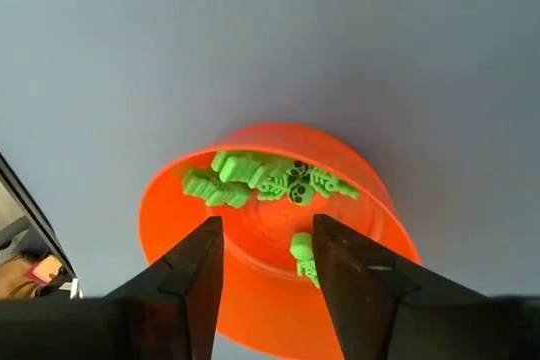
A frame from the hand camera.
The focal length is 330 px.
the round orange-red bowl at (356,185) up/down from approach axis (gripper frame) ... up: 1.9cm
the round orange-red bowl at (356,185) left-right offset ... right: 2.7cm
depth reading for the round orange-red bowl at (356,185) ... 9.9cm
